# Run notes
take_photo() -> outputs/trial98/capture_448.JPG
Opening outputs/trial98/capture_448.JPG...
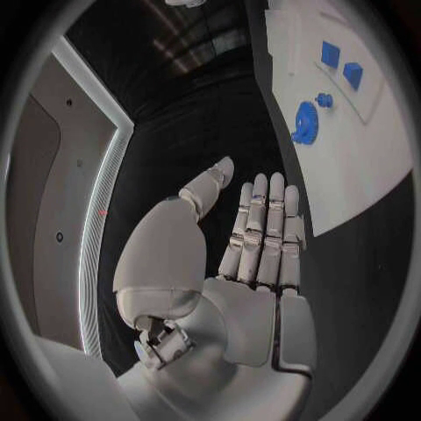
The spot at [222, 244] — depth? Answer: I'd estimate 57.5 cm.
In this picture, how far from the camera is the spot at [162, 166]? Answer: Around 77.7 cm.
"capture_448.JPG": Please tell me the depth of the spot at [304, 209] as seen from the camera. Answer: About 22.0 cm from the camera.
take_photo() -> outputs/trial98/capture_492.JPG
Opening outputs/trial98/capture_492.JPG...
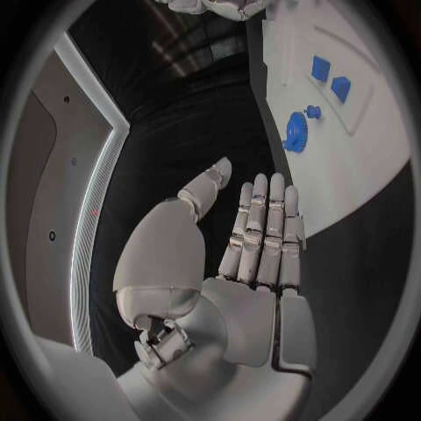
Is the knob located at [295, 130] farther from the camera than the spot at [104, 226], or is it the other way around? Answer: The spot at [104, 226] is the more distant one.
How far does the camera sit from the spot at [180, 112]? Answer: It's 81.3 cm away.
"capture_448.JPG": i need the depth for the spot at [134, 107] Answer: Close to 88.7 cm.
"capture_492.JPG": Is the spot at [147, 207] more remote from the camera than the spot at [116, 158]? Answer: no
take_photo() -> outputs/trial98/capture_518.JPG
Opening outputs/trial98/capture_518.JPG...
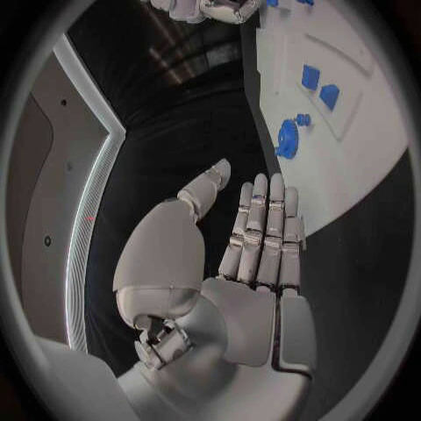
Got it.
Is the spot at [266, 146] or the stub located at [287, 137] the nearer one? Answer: The stub located at [287, 137] is nearer.
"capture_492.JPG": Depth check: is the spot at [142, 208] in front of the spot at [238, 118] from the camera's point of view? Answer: no
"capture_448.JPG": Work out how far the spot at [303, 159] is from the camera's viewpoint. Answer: Roughly 18.0 cm.
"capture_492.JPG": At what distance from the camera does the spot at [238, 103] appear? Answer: Its depth is about 67.6 cm.
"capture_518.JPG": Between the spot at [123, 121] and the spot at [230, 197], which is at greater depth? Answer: the spot at [123, 121]
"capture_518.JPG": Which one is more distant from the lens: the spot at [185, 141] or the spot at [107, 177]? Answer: The spot at [107, 177] lies farther out.
